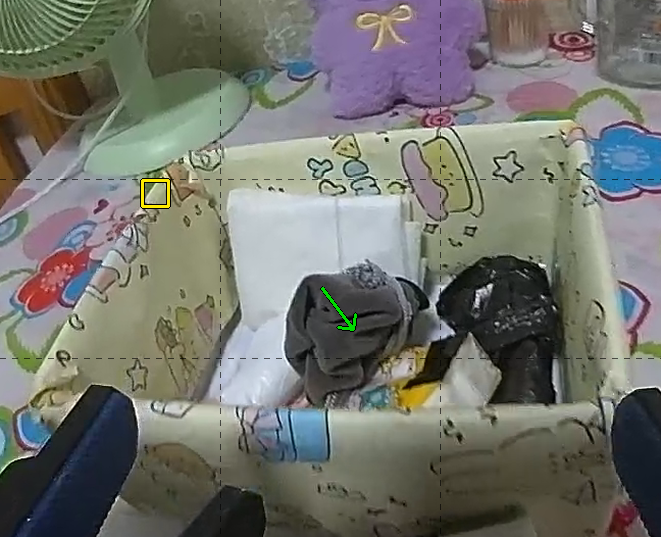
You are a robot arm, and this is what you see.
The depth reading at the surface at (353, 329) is 0.232 meters.
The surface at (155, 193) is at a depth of 0.288 meters.
